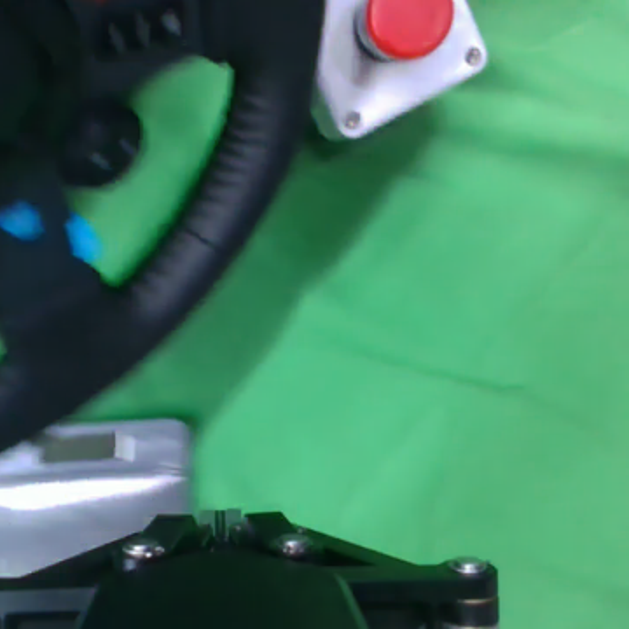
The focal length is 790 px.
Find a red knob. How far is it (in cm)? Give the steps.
Location: (392, 32)
Endpoints: (359, 30), (449, 30)
Size in pixels = 449 - 359 = 90 px
Real size: about 3.2 cm
Depth = focal length * real size / size in pixels = 790 * 3.2 / 90 = 28.1 cm
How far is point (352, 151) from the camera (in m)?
0.377
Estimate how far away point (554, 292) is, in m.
0.401
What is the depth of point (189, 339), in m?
0.386
